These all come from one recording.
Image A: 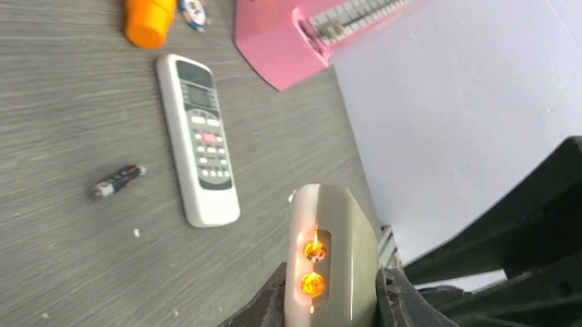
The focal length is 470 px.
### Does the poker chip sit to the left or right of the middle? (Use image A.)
Left.

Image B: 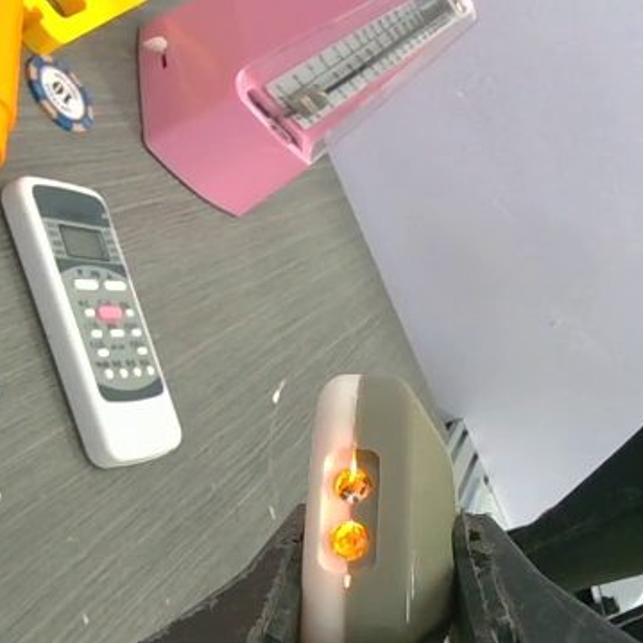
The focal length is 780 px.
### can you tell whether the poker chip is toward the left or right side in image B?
Left.

